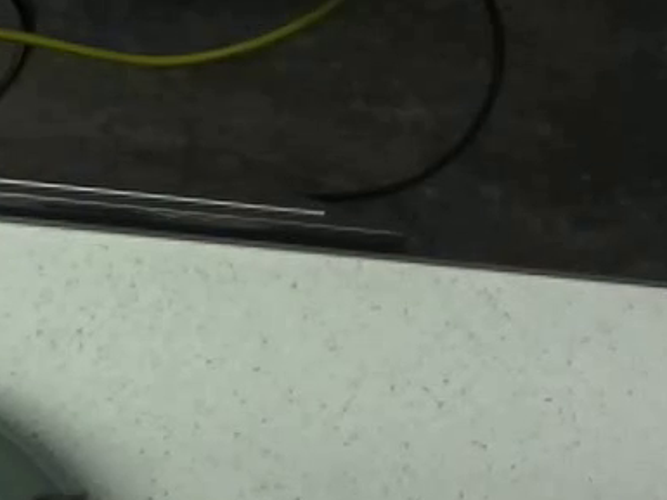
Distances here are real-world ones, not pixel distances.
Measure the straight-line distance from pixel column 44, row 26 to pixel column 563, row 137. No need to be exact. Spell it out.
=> fifty-four centimetres
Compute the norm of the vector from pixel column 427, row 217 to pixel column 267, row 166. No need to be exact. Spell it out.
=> seventeen centimetres
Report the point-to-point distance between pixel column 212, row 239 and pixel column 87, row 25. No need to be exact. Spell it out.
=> eighty-four centimetres
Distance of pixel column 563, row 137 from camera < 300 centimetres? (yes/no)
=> yes
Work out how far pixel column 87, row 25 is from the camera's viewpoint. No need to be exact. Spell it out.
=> one hundred twenty-seven centimetres
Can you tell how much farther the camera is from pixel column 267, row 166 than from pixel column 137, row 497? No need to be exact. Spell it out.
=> eighty-three centimetres
